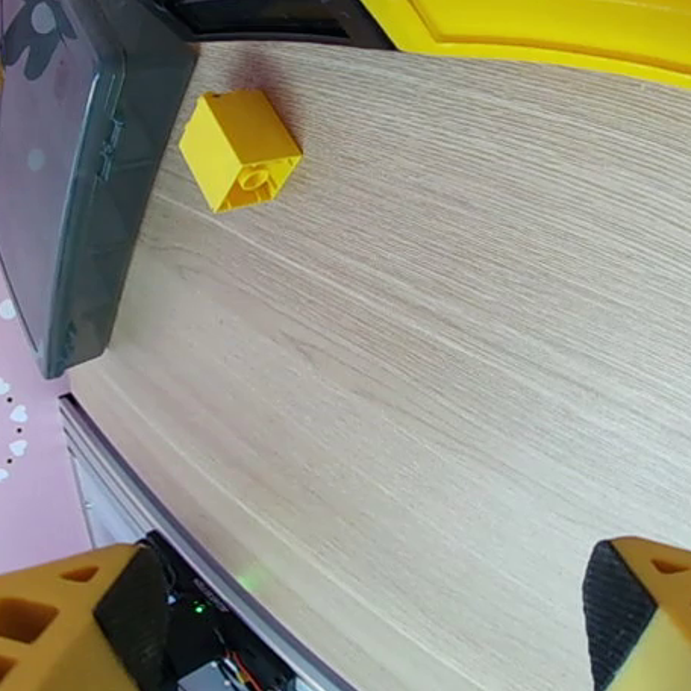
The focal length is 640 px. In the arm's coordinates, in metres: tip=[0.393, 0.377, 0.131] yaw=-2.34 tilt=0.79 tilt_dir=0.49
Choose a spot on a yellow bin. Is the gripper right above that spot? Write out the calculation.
Yellow bin: at (588, 15)
Going straight down, the gripper lands at: (654, 354)
Gap right in the image ≈ -0.006 m
Gap up in the image ≈ 0.090 m
Image right, in the arm's axes = (cos(yaw), sin(yaw)) = (cos(-2.34), sin(-2.34)) = (-0.696, -0.718)
Image up, in the arm's axes = (-sin(yaw), cos(yaw)) = (0.718, -0.696)
Move = gap right * image right + gap up * image up = -0.006 * (-0.696, -0.718) + 0.090 * (0.718, -0.696) = (0.069, -0.058) m
Goal = tip + move = (0.393, 0.377) + (0.069, -0.058) = (0.462, 0.319) m
Distance to move = sqrt(0.069^2 + (-0.058)^2) = 0.090 m
Lined up (within 0.02 m)? 0.090 >= 0.02, so no
